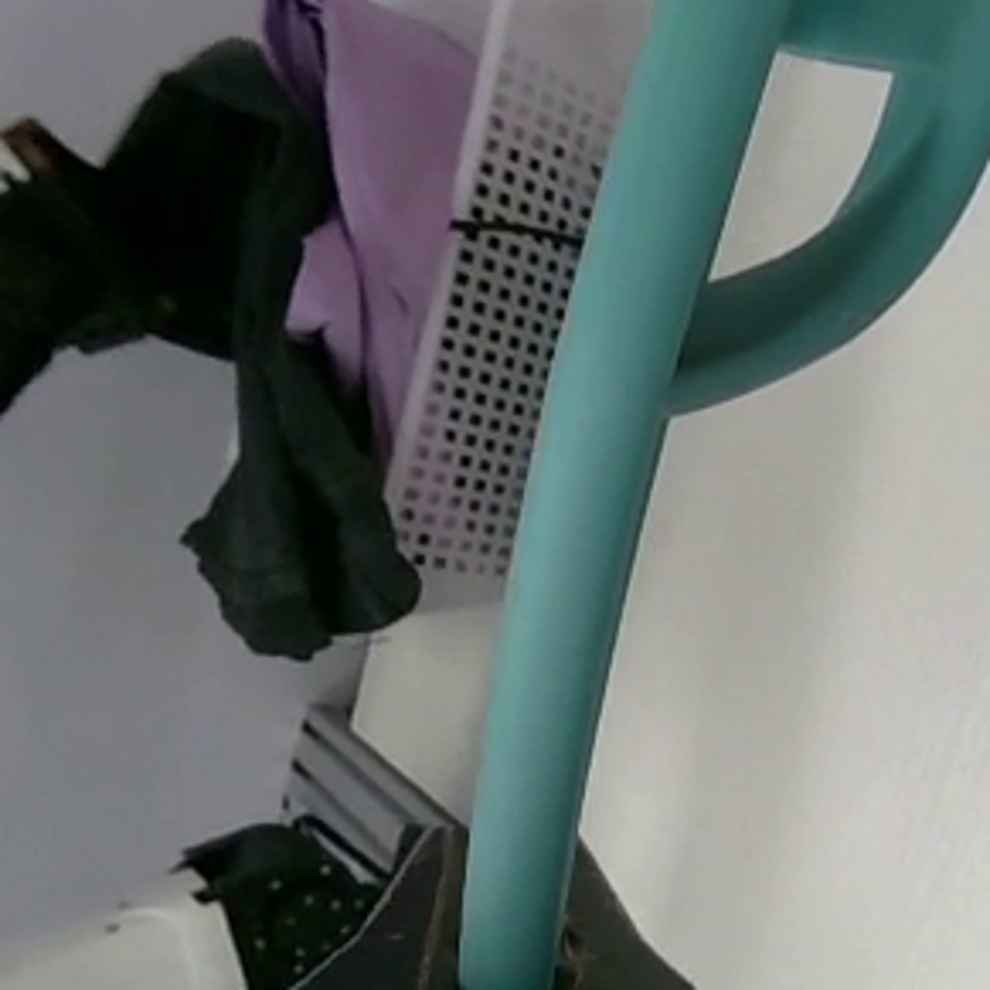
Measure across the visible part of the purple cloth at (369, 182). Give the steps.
Physical size: about 17.2 cm
Opposite edges: (369, 1), (369, 399)
Size in the image = 399 - 1 = 398 px
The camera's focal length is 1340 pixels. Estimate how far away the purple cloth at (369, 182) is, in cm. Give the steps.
Distance from the camera = focal length * physical size / size in the image = 1340 * 17.2 / 398 = 57.9 cm
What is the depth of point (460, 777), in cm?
75.6
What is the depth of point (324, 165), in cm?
57.9
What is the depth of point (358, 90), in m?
0.57
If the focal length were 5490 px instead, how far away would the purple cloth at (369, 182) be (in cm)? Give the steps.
Distance from the camera = focal length * physical size / size in the image = 5490 * 17.2 / 398 = 237.3 cm
